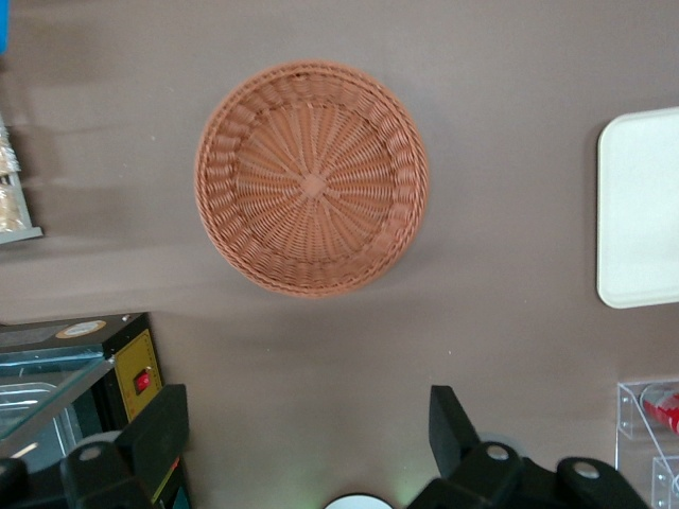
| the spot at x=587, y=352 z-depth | 0.614 meters |
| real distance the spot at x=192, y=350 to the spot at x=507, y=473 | 0.607 meters |
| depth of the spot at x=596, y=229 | 0.572 meters |
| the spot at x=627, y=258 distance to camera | 0.576 meters |
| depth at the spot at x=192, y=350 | 0.633 meters |
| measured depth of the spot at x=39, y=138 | 0.567 meters |
